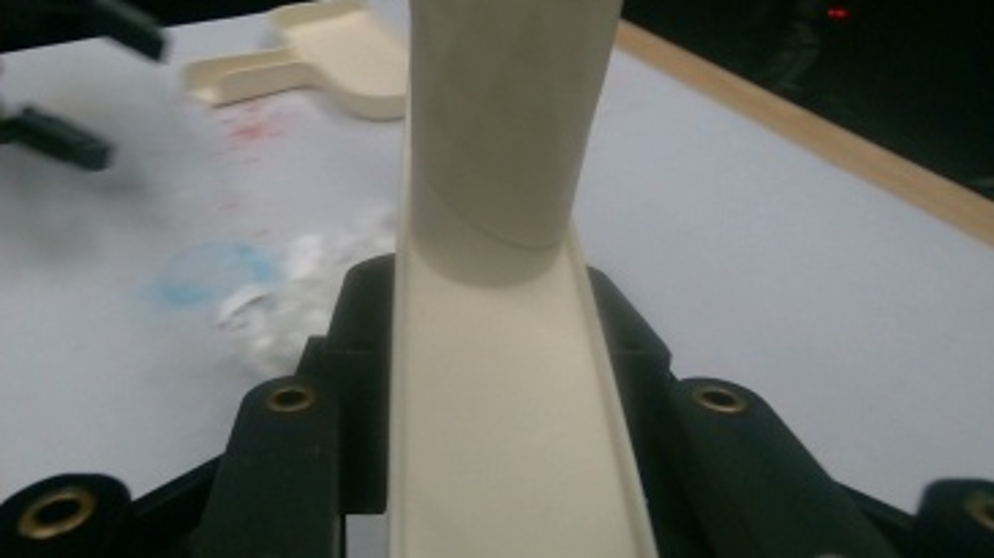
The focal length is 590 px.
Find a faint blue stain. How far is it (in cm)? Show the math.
Position in the image: (211, 268)
Edge pixels: (155, 289), (264, 255)
Apparent size = sqrt((264 - 155)^2 + (289 - 255)^2) = 114 px
Actual size: about 5.3 cm
Distance from the camera = focal length * actual size / apparent size = 590 * 5.3 / 114 = 27.4 cm
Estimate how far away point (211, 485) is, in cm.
7.1
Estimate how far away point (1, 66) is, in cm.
41.7
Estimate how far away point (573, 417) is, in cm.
7.5
